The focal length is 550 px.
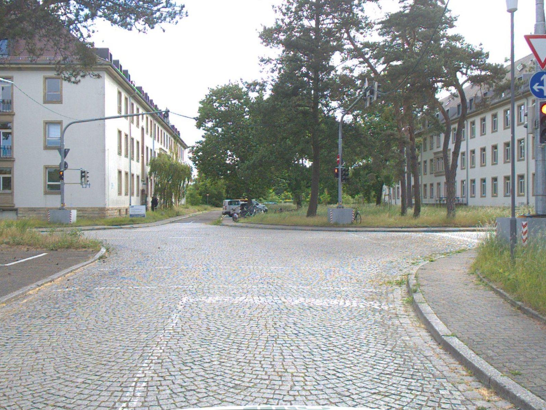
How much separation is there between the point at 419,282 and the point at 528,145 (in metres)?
52.0

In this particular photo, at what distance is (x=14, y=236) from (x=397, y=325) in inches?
640

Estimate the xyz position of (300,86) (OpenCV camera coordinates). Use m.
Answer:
(1.87, -7.80, 38.24)

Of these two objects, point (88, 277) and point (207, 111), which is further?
point (207, 111)

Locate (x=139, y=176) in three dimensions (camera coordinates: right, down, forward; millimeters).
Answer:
(-14413, -2941, 59257)

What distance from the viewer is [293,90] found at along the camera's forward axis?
38.9 m

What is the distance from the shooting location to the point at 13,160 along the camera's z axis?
4377 cm

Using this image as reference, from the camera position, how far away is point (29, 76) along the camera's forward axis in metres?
43.9

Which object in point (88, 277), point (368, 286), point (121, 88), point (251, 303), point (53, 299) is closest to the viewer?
point (251, 303)

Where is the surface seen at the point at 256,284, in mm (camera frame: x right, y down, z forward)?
(-318, 1420, 10332)

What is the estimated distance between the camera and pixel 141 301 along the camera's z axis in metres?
8.87

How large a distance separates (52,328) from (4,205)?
41.4m

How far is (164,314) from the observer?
753cm

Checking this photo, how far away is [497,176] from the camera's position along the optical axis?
63.2 metres

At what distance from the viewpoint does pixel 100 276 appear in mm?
11856

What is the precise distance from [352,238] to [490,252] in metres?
11.1

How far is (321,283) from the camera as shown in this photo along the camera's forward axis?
10.8 meters

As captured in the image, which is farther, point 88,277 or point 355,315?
point 88,277

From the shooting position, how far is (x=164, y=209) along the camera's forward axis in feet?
196

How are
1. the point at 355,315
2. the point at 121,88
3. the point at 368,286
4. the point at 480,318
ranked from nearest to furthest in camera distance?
the point at 480,318, the point at 355,315, the point at 368,286, the point at 121,88

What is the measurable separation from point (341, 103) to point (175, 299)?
3292 centimetres

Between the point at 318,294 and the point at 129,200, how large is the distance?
4647 cm

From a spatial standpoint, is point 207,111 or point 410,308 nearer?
point 410,308
